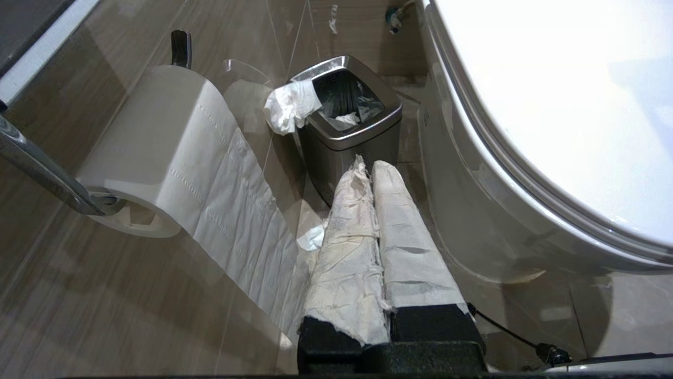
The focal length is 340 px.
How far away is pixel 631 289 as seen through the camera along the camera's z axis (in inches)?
26.93

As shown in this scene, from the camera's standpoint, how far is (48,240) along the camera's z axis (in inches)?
8.79

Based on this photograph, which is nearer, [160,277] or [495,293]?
[160,277]

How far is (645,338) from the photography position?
0.64 m

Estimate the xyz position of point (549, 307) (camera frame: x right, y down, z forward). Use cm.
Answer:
(42.9, 22.4, 68.0)

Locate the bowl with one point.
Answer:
(473, 210)

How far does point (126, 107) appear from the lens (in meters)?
0.22

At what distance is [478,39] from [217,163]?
16.71 inches

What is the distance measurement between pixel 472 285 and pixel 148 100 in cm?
69.6

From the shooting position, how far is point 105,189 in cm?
18.1

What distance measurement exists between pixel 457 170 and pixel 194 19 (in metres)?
0.45

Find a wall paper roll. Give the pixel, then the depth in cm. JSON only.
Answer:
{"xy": [158, 158], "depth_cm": 19.9}

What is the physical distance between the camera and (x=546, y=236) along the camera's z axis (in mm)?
384

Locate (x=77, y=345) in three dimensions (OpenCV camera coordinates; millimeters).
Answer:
(-189, 109, 248)

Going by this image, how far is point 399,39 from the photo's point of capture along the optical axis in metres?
1.03

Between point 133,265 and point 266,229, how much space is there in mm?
121

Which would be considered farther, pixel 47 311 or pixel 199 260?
pixel 199 260

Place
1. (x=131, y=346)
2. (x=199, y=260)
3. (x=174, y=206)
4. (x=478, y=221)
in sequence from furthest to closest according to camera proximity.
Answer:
(x=478, y=221) > (x=199, y=260) > (x=131, y=346) > (x=174, y=206)

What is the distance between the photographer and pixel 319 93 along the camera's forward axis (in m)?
0.76
